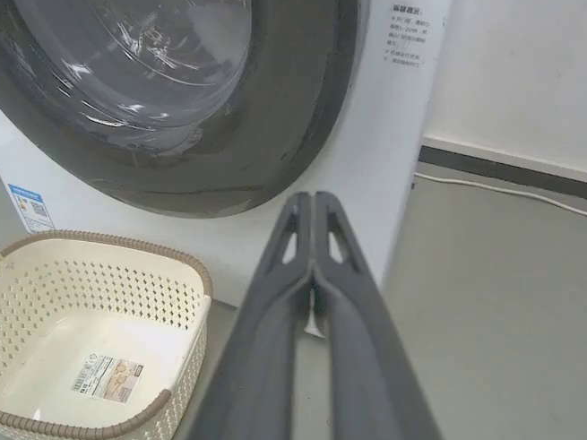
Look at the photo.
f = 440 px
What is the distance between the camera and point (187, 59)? Around 18.6 inches.
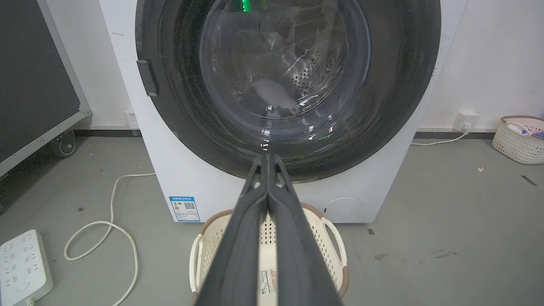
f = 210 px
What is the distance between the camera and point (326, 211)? Around 23.6 inches.
